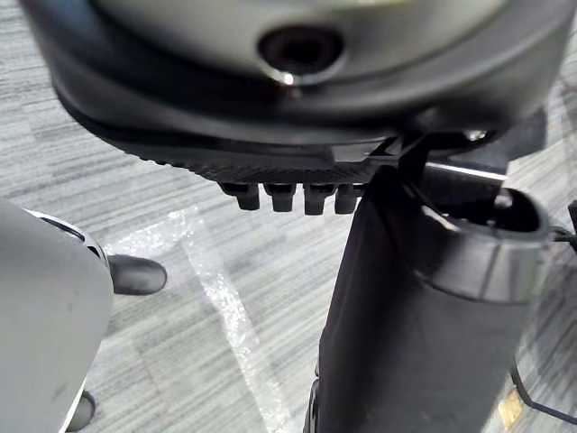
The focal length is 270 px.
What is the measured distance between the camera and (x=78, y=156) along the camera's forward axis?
486 mm

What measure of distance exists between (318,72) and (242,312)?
612mm

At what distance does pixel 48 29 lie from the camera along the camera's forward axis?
1.56 inches

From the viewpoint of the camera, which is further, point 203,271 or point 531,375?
point 531,375

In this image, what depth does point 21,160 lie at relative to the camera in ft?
1.489

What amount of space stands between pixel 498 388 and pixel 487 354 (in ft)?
0.042

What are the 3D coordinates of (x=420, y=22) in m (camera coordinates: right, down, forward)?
(0.016, -0.029, 0.036)

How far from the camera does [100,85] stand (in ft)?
0.147

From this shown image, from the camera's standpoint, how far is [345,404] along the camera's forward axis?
62mm

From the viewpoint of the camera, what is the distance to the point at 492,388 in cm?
5.0

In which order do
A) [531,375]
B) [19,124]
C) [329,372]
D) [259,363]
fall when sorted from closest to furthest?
[329,372], [19,124], [259,363], [531,375]

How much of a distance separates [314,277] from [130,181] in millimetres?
452

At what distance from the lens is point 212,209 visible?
0.577m

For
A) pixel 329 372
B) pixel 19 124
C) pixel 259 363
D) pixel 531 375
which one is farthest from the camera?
pixel 531 375

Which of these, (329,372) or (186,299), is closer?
(329,372)

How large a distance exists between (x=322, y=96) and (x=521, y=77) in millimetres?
31

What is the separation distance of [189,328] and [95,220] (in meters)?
0.275

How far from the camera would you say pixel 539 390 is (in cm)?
113.2

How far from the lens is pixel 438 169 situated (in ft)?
0.172

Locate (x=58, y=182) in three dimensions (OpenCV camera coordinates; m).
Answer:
(-0.429, -0.089, 0.473)

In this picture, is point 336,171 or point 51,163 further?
point 51,163

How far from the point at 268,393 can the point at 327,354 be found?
2.165 ft

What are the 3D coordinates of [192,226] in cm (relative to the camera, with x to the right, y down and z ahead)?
(-22.5, -1.1, 56.2)
